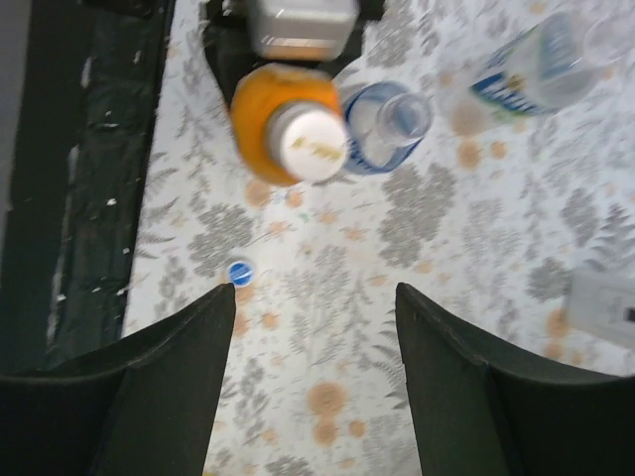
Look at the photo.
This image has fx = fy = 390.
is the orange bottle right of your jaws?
No.

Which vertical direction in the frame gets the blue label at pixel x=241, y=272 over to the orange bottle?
Up.

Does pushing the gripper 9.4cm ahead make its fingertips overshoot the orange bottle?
Yes.

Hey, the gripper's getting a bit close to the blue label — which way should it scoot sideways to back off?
Right.

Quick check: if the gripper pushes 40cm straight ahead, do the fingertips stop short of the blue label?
No.

